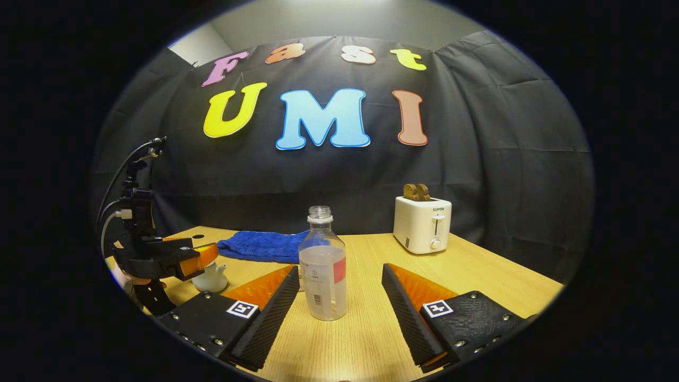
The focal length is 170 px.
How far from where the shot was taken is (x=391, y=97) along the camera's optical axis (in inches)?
24.13

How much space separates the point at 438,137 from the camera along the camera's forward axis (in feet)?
2.065

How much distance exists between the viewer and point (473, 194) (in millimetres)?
642

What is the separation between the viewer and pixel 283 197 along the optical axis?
0.629 meters

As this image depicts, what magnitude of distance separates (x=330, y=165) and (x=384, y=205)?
0.882ft

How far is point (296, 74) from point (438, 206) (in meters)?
0.852

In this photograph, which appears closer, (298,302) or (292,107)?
(298,302)

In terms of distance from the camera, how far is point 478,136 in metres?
0.616

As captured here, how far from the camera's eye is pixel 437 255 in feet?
1.290

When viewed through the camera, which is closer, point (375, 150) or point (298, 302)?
point (298, 302)

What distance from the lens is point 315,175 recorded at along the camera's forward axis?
62.5 cm

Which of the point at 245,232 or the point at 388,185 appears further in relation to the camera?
the point at 388,185

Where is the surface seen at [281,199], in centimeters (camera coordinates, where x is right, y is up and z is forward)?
(-23.1, -2.0, 62.9)

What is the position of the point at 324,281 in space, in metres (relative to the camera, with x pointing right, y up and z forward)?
(-0.019, -0.116, 0.176)

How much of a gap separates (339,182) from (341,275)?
1.560 ft

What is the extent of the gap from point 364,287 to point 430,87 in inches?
39.09

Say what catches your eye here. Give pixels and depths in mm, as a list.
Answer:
- toaster (423, 222): 398 mm
- teapot (210, 276): 208 mm
- bottle (322, 265): 174 mm

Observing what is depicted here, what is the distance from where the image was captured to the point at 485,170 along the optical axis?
0.612 m
